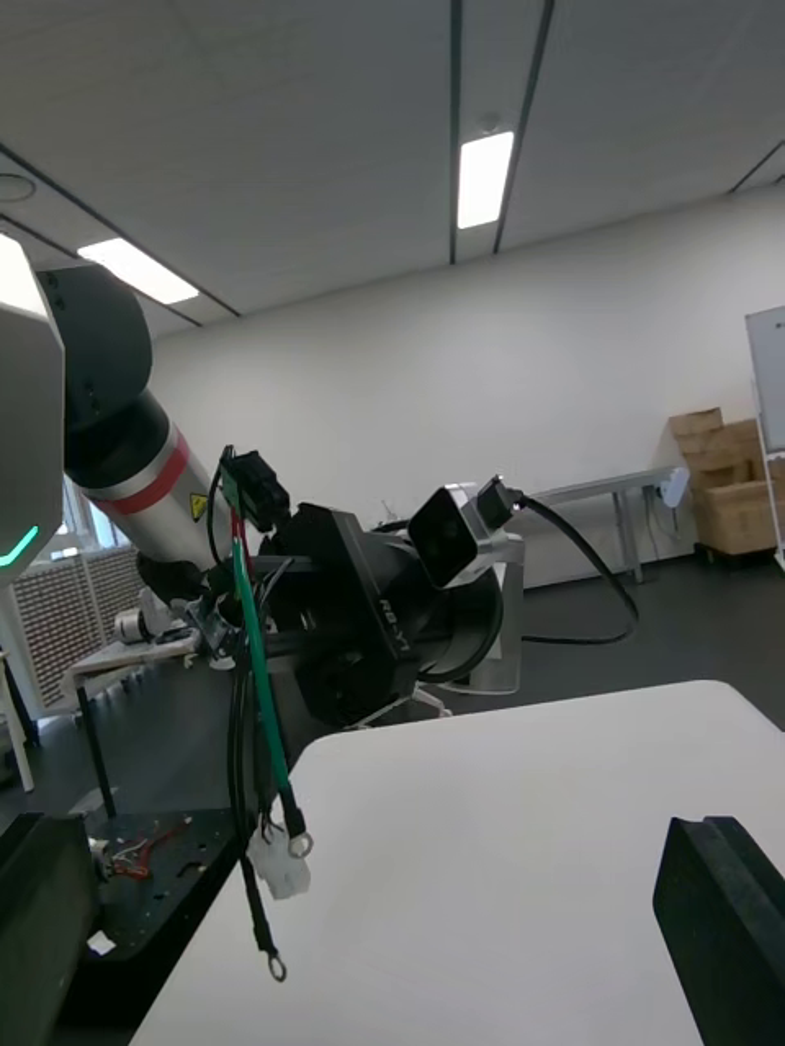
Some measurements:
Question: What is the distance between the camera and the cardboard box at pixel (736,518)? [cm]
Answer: The depth is 434.7 cm.

